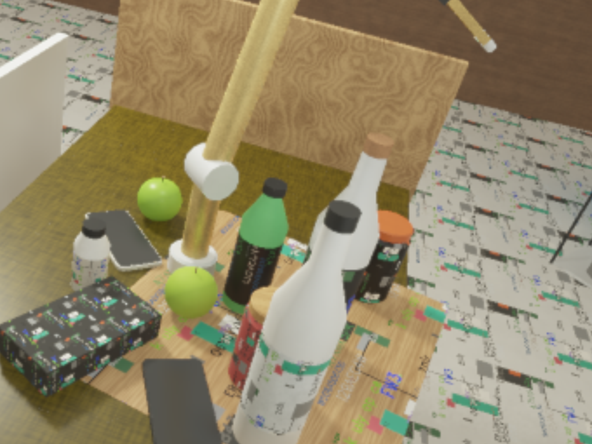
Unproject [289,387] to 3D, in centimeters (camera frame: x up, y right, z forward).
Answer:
(-16.6, -0.5, 67.7)

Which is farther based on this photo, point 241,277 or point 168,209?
point 168,209

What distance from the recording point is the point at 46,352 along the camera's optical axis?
28.43 inches

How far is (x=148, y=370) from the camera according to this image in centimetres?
78.6

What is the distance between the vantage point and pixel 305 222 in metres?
1.203

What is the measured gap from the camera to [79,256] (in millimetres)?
853

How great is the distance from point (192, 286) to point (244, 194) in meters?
0.395

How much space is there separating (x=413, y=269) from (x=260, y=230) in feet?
5.365

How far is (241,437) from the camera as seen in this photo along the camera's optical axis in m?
0.734

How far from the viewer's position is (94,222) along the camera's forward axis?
857 millimetres

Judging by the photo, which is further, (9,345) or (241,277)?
(241,277)

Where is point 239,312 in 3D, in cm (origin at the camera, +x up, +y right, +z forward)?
(-12.5, -7.8, 93.6)

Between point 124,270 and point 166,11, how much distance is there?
59.5 centimetres

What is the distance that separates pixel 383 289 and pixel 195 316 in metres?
0.300

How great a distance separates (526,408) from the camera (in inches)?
76.82

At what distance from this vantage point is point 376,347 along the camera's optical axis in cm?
95.5

